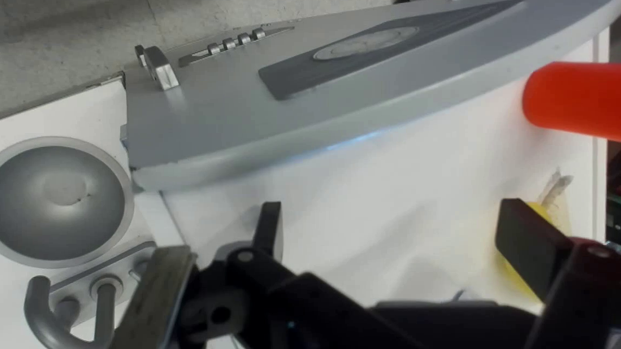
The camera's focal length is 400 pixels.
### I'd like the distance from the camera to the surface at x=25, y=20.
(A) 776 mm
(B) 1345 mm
A

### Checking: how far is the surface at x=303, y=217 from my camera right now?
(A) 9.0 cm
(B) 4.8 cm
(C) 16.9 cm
C

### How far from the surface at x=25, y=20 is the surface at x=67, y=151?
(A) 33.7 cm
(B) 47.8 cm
B

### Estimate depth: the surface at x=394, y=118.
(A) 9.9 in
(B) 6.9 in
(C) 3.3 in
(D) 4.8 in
D

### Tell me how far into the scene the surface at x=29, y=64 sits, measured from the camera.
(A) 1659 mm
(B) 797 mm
B

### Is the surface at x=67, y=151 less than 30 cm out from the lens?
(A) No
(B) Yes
A

